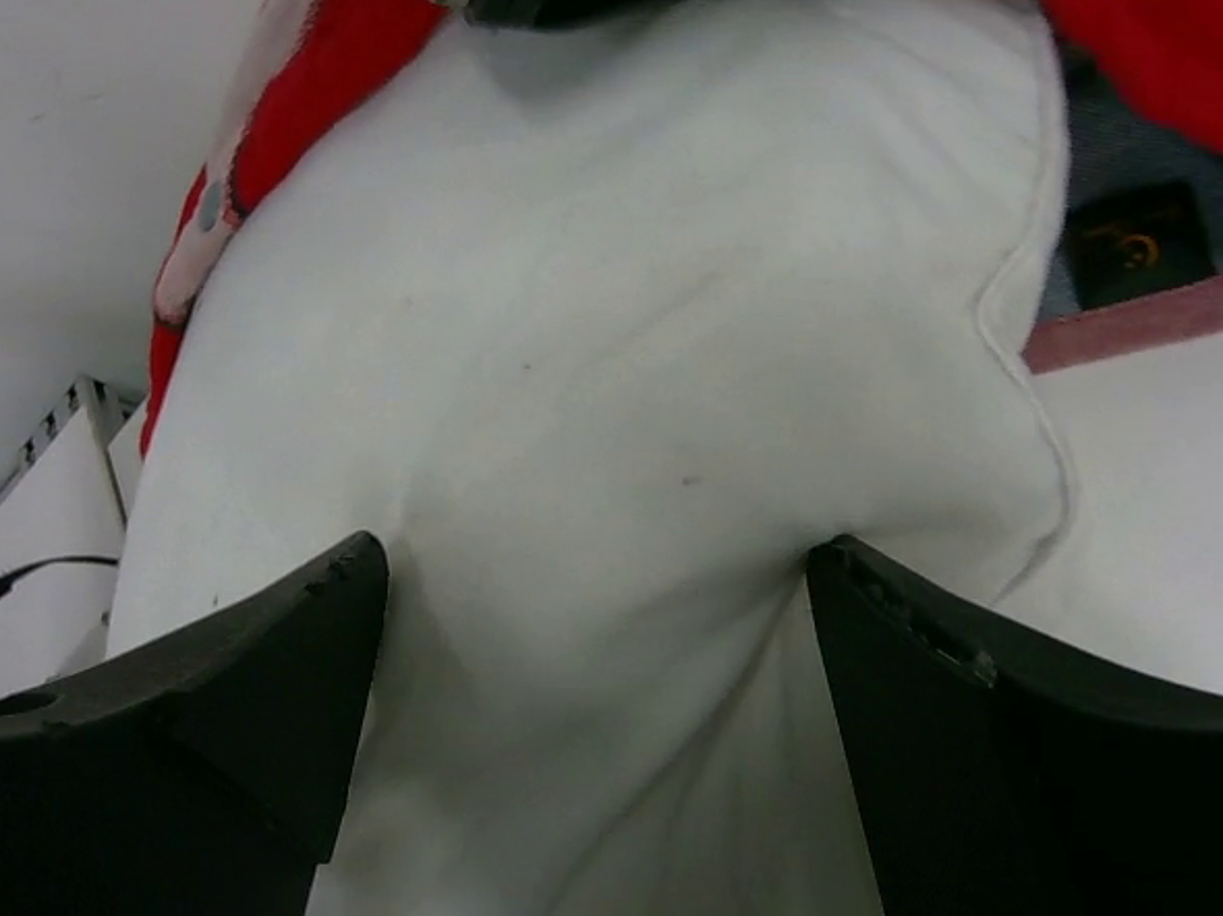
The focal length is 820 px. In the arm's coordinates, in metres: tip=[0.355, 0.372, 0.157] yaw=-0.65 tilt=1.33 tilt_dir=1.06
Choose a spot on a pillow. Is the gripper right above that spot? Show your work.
Pillow: pixel (647, 303)
Going straight down, the gripper lands at: (601, 560)
Gap right in the image ≈ 0.020 m
Gap up in the image ≈ 0.038 m
Image right, in the arm's axes = (cos(yaw), sin(yaw)) = (cos(-0.65), sin(-0.65)) = (0.796, -0.605)
Image up, in the arm's axes = (-sin(yaw), cos(yaw)) = (0.605, 0.796)
Move = gap right × image right + gap up × image up = 0.020 × (0.796, -0.605) + 0.038 × (0.605, 0.796) = (0.039, 0.018) m
Goal = tip + move = (0.355, 0.372) + (0.039, 0.018) = (0.394, 0.390) m
Distance to move = √(0.039² + 0.018²) = 0.043 m
Lined up (within 0.02 m)? 0.043 ≥ 0.02, so no
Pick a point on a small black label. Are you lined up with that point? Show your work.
Small black label: pixel (1134, 243)
Going straight down, the gripper lands at: (601, 560)
Gap right in the image ≈ 0.113 m
Gap up in the image ≈ 0.119 m
Image right, in the arm's axes = (cos(yaw), sin(yaw)) = (cos(-0.65), sin(-0.65)) = (0.796, -0.605)
Image up, in the arm's axes = (-sin(yaw), cos(yaw)) = (0.605, 0.796)
Move = gap right × image right + gap up × image up = 0.113 × (0.796, -0.605) + 0.119 × (0.605, 0.796) = (0.162, 0.026) m
Goal = tip + move = (0.355, 0.372) + (0.162, 0.026) = (0.517, 0.398) m
Distance to move = √(0.162² + 0.026²) = 0.164 m
Lined up (within 0.02 m)? 0.164 ≥ 0.02, so no
